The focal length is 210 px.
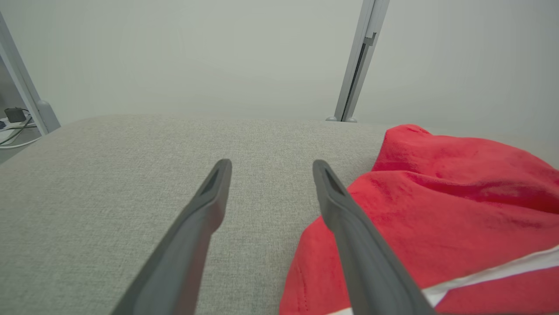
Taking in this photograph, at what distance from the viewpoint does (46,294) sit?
0.141 metres

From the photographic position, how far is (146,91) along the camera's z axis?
65.5 cm

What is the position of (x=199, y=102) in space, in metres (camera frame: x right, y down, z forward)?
(-0.250, -0.157, 0.680)

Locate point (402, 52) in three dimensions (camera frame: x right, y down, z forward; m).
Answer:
(0.364, -0.290, 0.613)

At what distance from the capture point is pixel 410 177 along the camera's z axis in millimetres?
177

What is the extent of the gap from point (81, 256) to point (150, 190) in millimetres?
78

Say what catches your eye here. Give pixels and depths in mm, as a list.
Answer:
- garment (436,197): 162 mm

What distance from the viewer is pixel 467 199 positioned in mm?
164

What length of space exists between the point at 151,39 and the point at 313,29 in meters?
0.443

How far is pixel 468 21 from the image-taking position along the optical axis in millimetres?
567

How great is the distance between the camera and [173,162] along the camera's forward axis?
0.267 metres

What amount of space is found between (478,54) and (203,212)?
89.4 centimetres

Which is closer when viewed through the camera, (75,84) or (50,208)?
(50,208)

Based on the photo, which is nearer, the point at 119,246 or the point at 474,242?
the point at 474,242

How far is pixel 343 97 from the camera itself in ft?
2.270

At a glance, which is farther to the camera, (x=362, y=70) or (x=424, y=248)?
(x=362, y=70)

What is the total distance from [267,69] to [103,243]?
569 millimetres

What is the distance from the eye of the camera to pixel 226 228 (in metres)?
0.195
